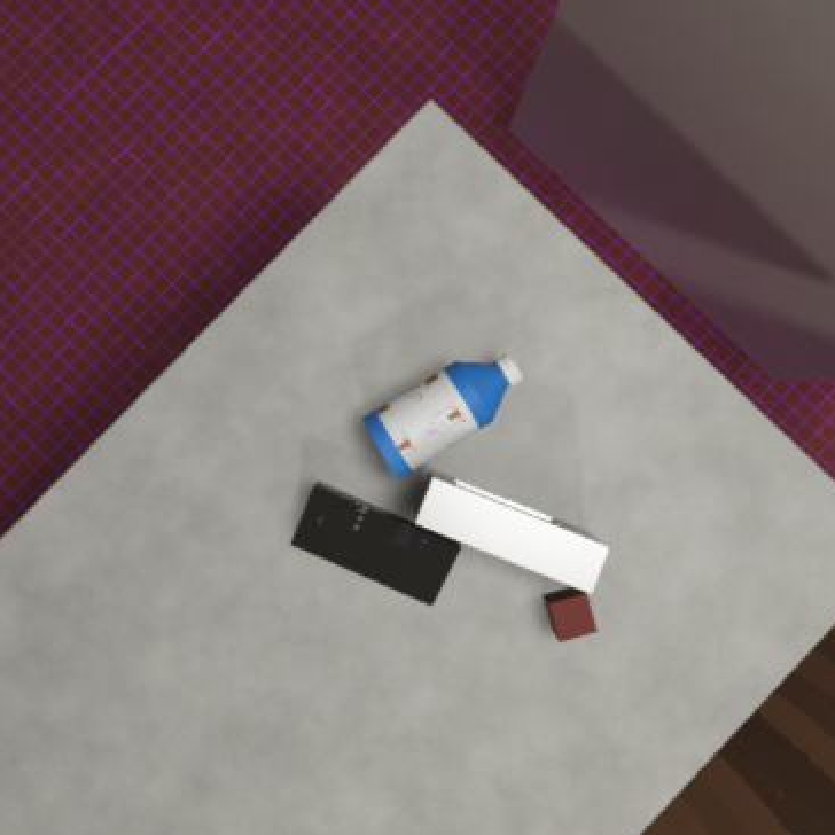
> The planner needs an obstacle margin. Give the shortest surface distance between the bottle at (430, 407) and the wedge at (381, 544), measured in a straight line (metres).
~0.037 meters.
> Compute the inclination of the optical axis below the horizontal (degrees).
~88 deg.
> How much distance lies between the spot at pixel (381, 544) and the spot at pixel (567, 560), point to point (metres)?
~0.181 meters.
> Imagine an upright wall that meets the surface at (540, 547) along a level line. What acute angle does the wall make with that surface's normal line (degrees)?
~0 deg.
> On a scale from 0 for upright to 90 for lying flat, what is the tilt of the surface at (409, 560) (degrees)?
~63 deg.
